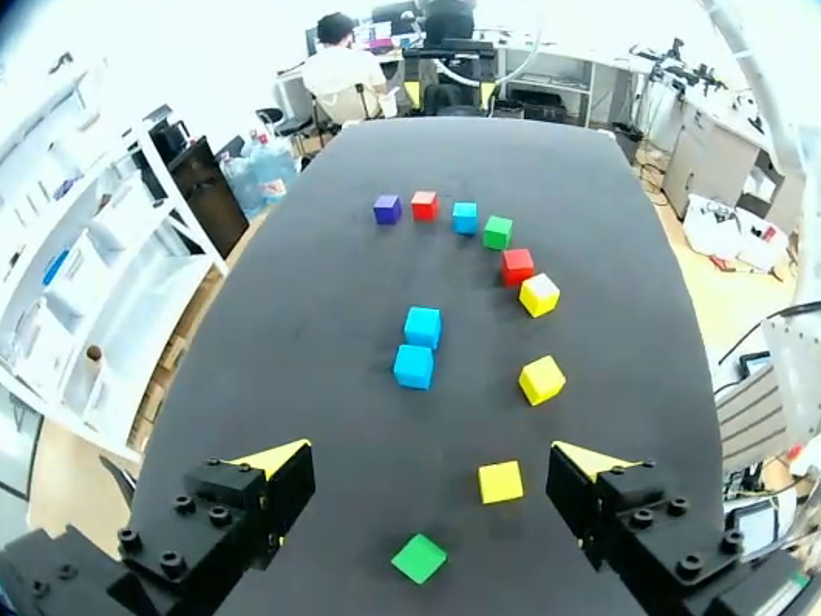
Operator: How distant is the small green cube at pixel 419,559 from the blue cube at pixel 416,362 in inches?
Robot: 6.9 inches
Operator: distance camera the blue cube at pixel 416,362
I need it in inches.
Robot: 11.9 inches
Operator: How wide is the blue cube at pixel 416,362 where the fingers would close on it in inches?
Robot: 1.4 inches
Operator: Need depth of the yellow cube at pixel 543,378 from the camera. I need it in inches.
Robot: 10.9 inches
